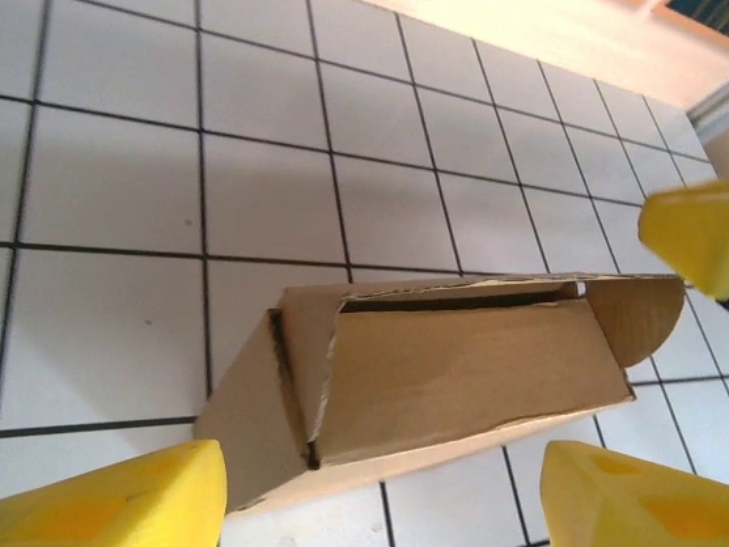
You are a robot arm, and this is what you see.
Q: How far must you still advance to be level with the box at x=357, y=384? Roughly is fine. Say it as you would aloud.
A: Sixty-five millimetres.
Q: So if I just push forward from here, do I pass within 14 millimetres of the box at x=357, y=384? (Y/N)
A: N.
